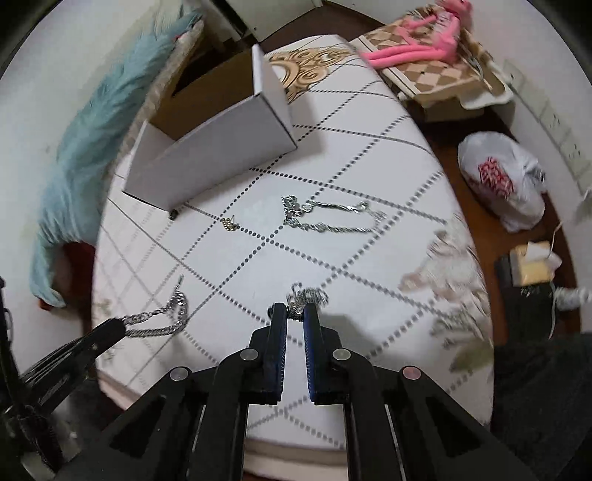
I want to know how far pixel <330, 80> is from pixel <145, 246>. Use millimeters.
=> 311 mm
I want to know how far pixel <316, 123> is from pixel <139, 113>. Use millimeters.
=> 726 mm
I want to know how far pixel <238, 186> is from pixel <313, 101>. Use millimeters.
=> 121 mm
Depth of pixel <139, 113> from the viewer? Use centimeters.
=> 53.2 cm
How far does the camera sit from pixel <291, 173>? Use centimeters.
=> 18.9 cm
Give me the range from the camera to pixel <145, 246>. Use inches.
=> 10.2 in
